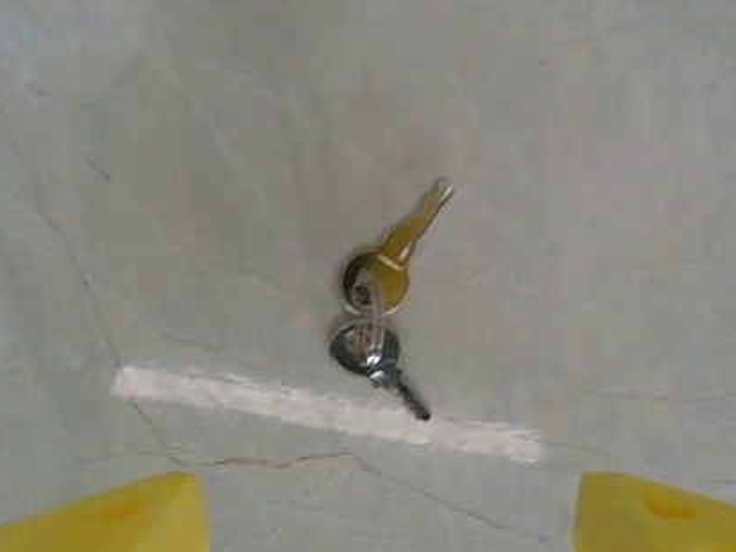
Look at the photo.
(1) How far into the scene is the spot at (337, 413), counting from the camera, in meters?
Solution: Depth: 0.147 m.
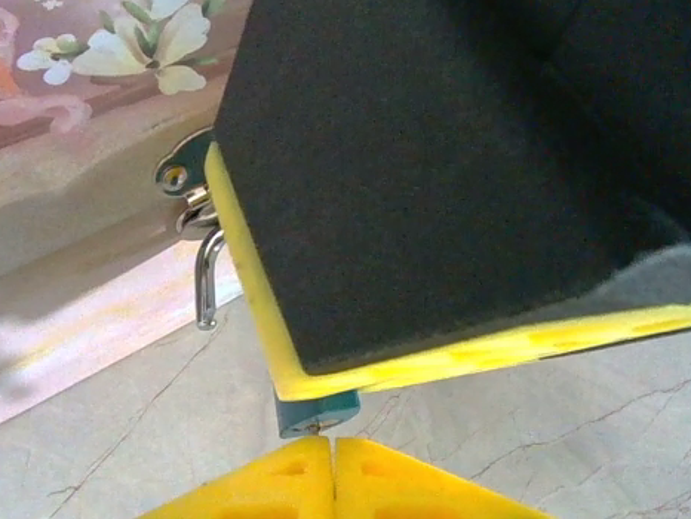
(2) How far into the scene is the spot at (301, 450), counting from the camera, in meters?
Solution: Depth: 0.085 m.
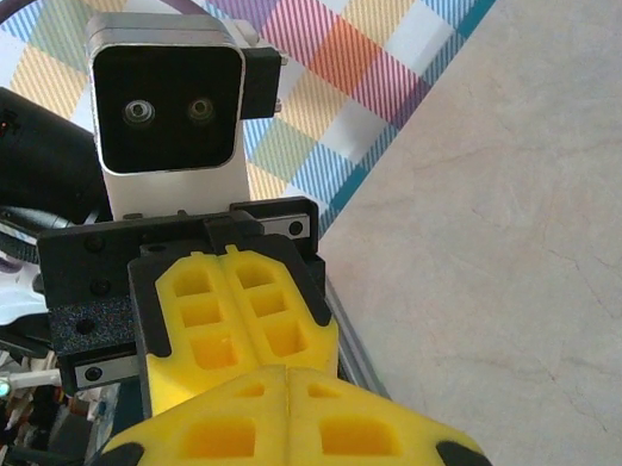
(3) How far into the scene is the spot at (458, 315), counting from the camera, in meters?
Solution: Depth: 0.502 m.
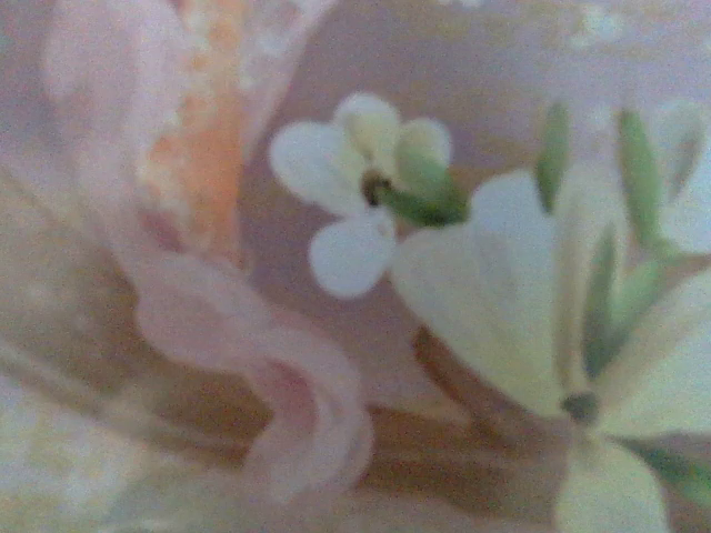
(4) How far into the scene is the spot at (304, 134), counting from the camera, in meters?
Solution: Depth: 0.109 m.
